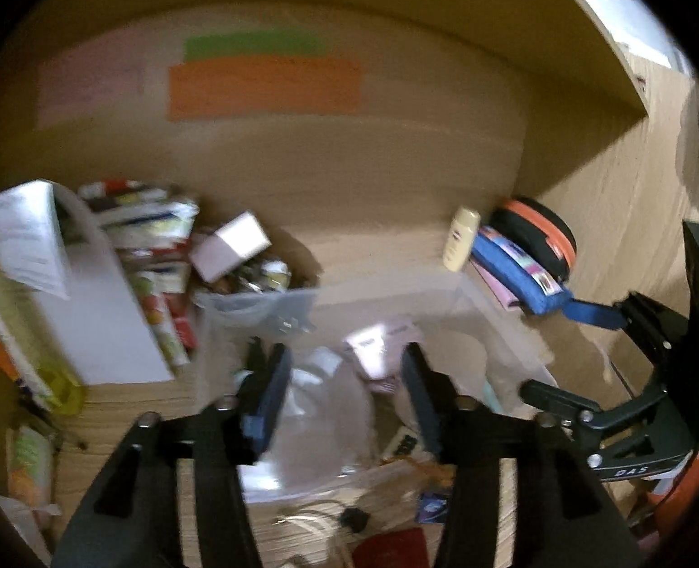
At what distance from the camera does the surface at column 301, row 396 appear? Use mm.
approximately 163 mm
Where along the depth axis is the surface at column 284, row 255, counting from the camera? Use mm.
approximately 340 mm
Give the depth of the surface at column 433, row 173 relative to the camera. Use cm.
approximately 35.2 cm
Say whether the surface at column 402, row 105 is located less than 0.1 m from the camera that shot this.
no
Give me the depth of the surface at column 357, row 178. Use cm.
approximately 31.8 cm
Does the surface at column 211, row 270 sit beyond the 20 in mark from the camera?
no
